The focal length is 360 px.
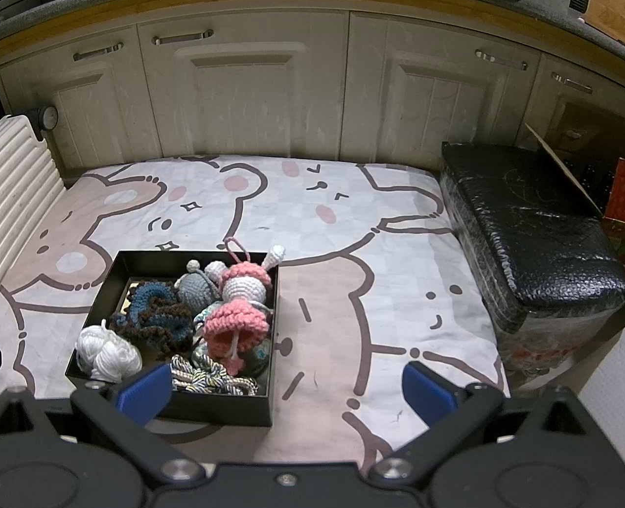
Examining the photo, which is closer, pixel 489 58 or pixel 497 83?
pixel 489 58

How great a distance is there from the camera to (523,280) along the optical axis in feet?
1.302

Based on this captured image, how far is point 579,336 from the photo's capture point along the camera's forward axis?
1.419ft

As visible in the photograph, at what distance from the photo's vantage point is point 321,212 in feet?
1.869

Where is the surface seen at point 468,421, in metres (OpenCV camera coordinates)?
(0.035, 0.036, 0.069)

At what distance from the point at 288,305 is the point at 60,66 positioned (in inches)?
23.98

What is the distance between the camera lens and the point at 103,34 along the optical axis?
1.531 feet

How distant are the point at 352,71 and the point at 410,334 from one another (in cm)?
42.1

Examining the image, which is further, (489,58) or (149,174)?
(149,174)

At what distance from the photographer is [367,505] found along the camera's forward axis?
0.150 ft

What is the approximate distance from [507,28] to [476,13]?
6.2 cm

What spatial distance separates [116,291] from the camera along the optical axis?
1.249 ft

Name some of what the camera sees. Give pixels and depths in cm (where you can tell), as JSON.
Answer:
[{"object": "braided cord", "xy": [209, 378]}, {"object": "black box", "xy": [185, 406], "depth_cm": 29.1}, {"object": "pink crochet doll", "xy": [241, 311], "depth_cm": 31.2}, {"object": "black wrapped block", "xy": [532, 238], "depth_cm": 43.7}, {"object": "grey crochet ball", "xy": [194, 289], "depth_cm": 37.6}, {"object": "white yarn ball", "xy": [109, 354], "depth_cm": 27.7}]

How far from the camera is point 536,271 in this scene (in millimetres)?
403

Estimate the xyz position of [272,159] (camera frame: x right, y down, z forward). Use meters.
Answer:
(-0.072, -0.176, 0.661)

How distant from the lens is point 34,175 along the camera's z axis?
525 millimetres

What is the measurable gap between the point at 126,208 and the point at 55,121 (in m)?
0.273

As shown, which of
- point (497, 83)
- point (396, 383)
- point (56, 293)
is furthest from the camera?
point (497, 83)
